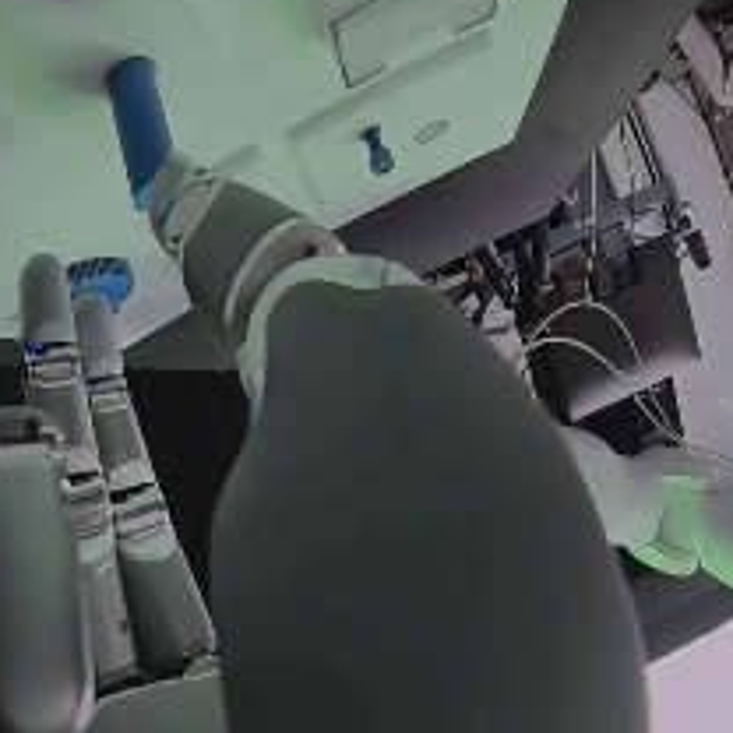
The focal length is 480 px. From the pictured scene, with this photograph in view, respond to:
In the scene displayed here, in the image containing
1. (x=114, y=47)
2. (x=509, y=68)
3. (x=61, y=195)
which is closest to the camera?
(x=114, y=47)

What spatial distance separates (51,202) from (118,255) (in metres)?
0.07

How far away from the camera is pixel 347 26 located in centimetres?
15.0

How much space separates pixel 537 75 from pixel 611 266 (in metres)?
1.38

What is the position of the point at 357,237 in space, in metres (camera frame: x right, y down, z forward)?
(-0.006, -0.094, 0.436)

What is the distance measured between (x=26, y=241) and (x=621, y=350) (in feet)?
5.18

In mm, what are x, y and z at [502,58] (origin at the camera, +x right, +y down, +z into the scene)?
(83, -138, 253)

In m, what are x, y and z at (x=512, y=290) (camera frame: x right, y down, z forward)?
(0.282, -0.114, 0.908)

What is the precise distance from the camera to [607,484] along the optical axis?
18.14 inches

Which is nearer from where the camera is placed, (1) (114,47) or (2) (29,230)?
(1) (114,47)

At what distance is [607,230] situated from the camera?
1.48 meters

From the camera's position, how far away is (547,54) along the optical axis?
0.905 ft

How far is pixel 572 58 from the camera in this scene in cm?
29.5

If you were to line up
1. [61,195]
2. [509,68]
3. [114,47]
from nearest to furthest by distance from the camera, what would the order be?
[114,47] < [61,195] < [509,68]

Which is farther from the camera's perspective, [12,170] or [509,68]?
[509,68]

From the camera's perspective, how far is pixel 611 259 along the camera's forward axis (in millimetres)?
1488

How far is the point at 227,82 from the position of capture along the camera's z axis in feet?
0.57

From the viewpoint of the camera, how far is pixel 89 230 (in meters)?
0.21

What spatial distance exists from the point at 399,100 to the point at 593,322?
55.10 inches

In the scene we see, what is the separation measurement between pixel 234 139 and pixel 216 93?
34mm

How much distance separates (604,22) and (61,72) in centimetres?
30.9

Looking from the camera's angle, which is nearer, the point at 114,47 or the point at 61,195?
the point at 114,47

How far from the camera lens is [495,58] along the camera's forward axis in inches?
9.79
